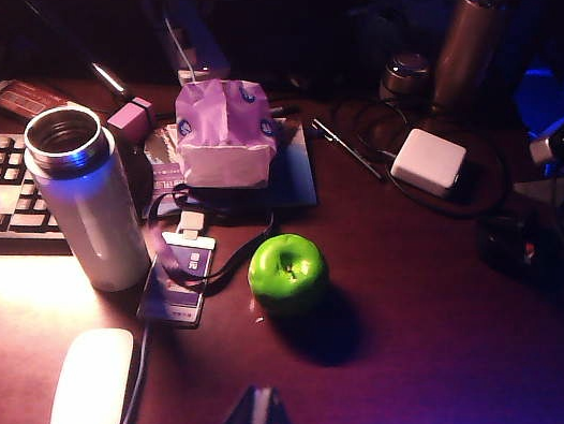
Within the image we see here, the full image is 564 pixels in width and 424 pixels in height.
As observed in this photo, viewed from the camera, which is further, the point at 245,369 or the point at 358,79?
the point at 358,79

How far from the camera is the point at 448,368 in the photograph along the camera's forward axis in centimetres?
48.3

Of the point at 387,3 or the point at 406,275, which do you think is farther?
the point at 387,3

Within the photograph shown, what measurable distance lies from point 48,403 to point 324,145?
1.415 ft

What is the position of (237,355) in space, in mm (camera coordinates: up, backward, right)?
(-141, -486, -43)

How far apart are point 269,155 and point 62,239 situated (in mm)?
242

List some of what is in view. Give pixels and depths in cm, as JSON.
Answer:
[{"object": "uncapped white thermos", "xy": [86, 200], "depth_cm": 40.7}, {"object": "white mouse", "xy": [90, 390], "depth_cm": 44.9}, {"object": "glossy round green apple", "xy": [290, 271], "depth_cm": 47.3}]

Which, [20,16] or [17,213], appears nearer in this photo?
[17,213]

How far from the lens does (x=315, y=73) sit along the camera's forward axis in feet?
2.393

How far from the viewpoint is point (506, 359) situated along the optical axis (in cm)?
49.0

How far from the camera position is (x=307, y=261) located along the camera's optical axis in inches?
18.63

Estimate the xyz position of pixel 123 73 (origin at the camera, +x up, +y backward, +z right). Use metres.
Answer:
(0.209, -0.747, -0.238)

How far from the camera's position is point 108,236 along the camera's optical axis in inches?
17.89

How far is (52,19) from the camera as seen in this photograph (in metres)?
0.719

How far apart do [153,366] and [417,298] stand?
0.280 metres

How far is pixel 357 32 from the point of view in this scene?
0.737 meters

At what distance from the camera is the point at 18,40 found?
750mm

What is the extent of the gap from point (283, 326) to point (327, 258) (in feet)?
0.320
